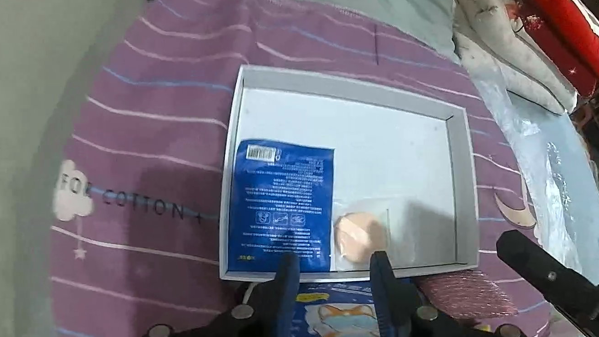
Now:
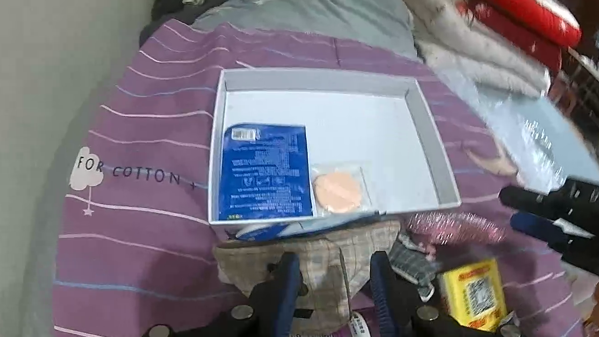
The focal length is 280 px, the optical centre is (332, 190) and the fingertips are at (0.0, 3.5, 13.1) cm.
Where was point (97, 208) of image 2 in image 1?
[90, 246]
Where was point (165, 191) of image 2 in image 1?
[167, 229]
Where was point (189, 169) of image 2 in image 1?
[195, 199]
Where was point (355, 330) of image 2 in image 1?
out of view
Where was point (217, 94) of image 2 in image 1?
[234, 97]
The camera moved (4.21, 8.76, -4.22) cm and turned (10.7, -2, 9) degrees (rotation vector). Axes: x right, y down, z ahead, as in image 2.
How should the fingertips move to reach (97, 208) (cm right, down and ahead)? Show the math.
Match in image 1: (90, 246)
Lens distortion: too large to triangulate
Depth ≈ 19.2 cm
Right of the camera ≈ -21.9 cm
Down from the camera ≈ 1.7 cm
From the fingertips = (right, down, depth) − fingertips = (-21.9, 1.7, 19.2) − (0.0, 3.5, 13.1) = (-21.9, -1.8, 6.1) cm
Is that point where the fingertips would close? no
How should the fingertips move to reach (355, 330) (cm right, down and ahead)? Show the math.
Match in image 1: out of view, so can't triangulate
Depth ≈ 17.5 cm
Right of the camera ≈ 1.6 cm
Down from the camera ≈ 9.7 cm
From the fingertips = (right, down, depth) − fingertips = (1.6, 9.7, 17.5) − (0.0, 3.5, 13.1) = (1.6, 6.2, 4.4) cm
Is that point where the fingertips would close? no
